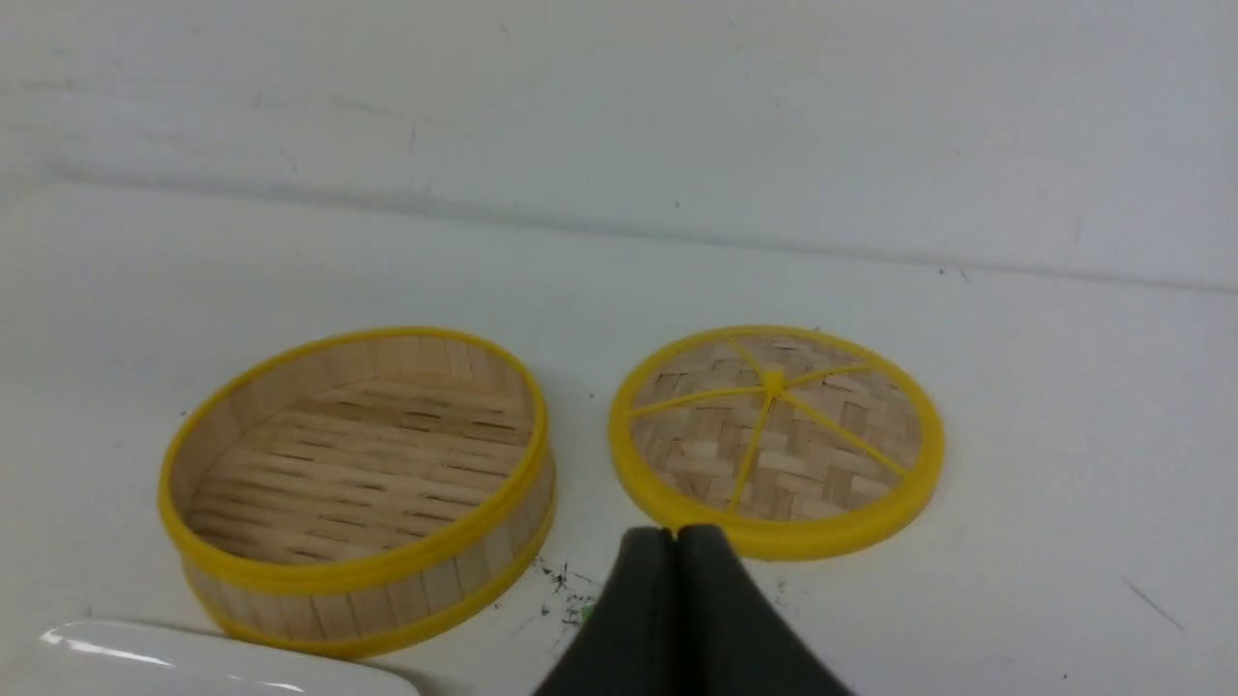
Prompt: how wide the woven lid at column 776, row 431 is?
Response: 20.6 centimetres.

